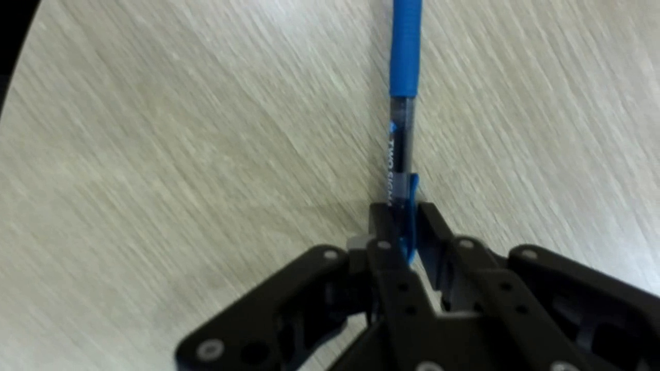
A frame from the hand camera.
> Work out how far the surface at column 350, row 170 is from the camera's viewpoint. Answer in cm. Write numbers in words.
sixteen centimetres
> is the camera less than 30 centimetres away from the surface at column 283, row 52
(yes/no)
yes
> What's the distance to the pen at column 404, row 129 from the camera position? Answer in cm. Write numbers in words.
fifteen centimetres
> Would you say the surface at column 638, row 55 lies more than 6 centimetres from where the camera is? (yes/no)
yes
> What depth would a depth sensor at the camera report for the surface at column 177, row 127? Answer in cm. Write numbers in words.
sixteen centimetres
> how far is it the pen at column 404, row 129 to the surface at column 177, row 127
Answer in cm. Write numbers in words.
ten centimetres
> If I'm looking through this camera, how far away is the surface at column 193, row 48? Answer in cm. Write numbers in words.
fifteen centimetres
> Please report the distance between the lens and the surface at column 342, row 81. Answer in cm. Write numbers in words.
fifteen centimetres
